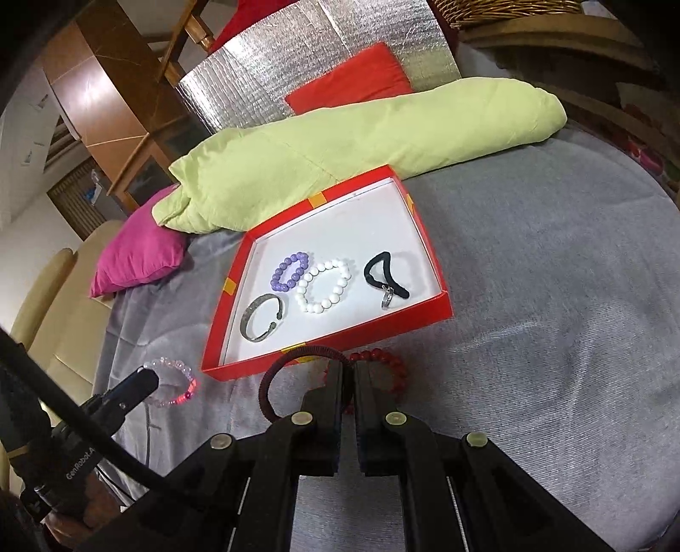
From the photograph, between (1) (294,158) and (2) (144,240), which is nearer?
(1) (294,158)

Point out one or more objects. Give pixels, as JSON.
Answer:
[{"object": "dark red cord ring", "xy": [280, 382]}]

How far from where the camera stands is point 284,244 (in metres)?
0.386

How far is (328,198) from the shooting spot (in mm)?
385

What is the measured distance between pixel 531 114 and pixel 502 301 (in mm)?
314

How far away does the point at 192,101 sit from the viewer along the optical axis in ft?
2.319

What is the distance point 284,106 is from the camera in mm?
768

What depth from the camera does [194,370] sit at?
0.310 m

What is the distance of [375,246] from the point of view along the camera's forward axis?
280 mm

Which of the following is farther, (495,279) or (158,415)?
(158,415)

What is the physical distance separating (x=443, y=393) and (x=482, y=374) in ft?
0.098

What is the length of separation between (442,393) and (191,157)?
25.93 inches

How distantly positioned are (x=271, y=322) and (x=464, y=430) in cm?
21.5

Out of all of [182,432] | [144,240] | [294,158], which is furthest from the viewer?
[144,240]

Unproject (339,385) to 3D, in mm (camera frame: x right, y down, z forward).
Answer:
(-2, 35, 102)

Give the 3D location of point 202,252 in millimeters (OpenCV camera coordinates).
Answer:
(-357, -117, 583)

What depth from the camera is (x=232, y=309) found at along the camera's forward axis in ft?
1.109

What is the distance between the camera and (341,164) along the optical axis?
0.374m
